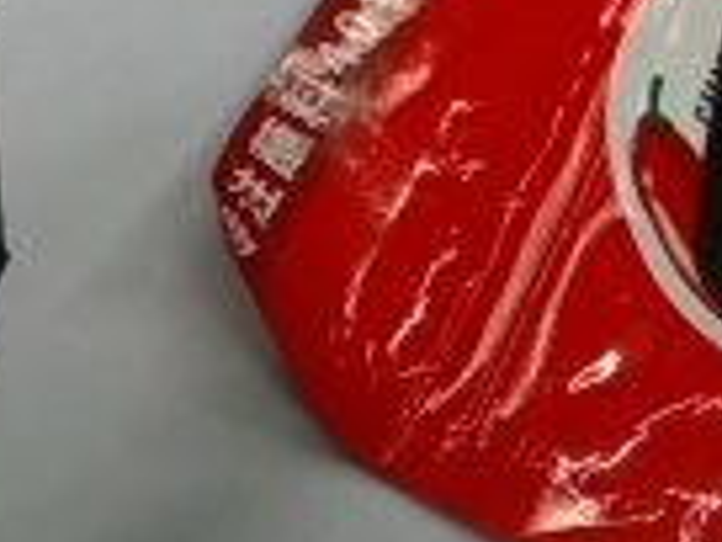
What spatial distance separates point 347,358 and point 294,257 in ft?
0.046

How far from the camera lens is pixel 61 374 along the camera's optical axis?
0.139 meters

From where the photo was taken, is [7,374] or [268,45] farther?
[268,45]

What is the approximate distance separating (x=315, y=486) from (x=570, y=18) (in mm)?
79

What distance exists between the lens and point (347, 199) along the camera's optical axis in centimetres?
15.1

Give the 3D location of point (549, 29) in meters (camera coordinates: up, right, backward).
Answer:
(0.036, 0.028, -0.170)

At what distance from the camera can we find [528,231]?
0.156 metres

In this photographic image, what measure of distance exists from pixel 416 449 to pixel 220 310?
2.9cm

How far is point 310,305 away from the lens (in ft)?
0.473

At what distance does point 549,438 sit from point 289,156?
48 mm

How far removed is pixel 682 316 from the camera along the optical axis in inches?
6.12

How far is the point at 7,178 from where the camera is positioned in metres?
0.148

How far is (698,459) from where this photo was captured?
5.84 inches

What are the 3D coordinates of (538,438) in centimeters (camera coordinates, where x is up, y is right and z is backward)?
(-2.0, 2.1, -14.5)

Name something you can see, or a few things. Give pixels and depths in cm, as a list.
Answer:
- red packet [533, 162]: 16.1 cm

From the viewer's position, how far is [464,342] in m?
0.148

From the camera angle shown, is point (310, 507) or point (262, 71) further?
point (262, 71)
